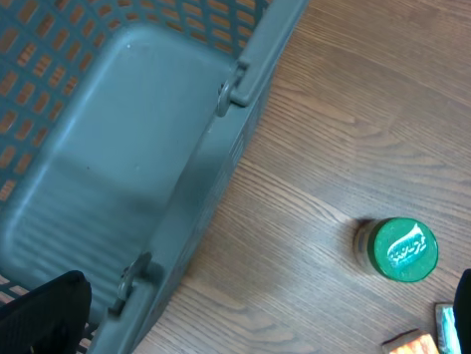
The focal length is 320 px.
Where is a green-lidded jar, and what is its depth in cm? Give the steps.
Pixel: (394, 240)
Edge pixels: (396, 217), (396, 280)
Size in the image = 280 - 217 = 63 px
Actual size ≈ 6.2 cm
Distance = focal length · actual size / size in the image = 320 · 6.2 / 63 = 31.5 cm
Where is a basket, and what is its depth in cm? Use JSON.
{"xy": [107, 86], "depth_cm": 44.3}
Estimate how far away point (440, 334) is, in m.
0.373
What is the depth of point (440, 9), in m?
0.466
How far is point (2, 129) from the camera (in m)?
0.347
